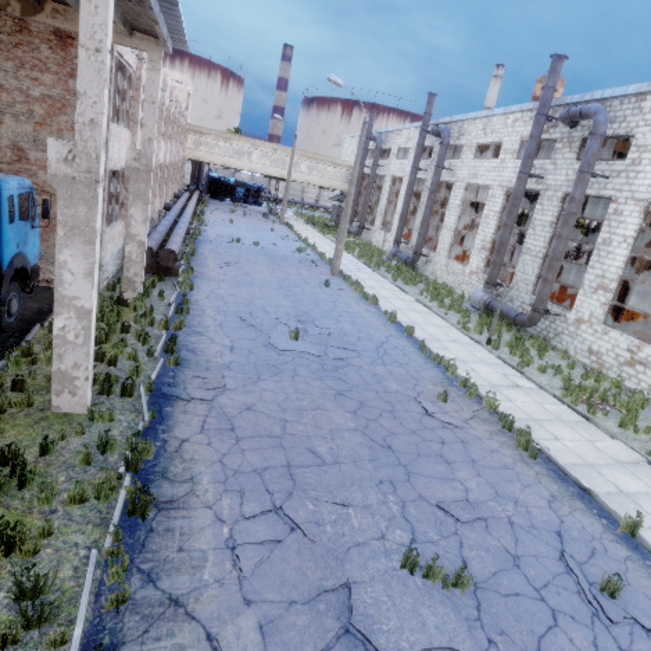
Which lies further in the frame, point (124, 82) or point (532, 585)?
point (124, 82)

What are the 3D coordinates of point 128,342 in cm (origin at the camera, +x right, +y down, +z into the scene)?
(-524, 43, 1208)

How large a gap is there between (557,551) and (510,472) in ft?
7.02

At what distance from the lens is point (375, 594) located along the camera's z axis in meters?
5.99

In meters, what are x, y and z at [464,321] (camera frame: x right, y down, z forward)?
(6.61, -0.21, 20.83)

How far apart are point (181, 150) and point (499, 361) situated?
37.7 m

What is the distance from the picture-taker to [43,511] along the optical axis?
6393mm

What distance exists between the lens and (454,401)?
1242 cm

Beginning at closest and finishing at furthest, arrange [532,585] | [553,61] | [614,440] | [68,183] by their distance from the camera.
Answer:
[532,585] < [68,183] < [614,440] < [553,61]

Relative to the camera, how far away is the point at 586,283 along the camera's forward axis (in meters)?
19.0

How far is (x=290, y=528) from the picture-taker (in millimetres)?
6913

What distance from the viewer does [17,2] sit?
1169 centimetres

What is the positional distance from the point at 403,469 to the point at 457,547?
6.37ft

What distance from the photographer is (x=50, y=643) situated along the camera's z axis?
477 cm

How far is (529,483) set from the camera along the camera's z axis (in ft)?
30.4

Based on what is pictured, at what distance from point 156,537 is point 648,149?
68.1 feet

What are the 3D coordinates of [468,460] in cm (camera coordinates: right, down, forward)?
(313, 293, 967)

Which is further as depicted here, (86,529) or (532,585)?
(532,585)

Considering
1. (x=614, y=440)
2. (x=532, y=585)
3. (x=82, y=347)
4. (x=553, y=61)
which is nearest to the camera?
(x=532, y=585)

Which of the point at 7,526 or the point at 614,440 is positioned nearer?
the point at 7,526

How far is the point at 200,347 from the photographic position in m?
12.6

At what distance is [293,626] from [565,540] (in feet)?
16.8

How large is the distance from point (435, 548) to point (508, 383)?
344 inches
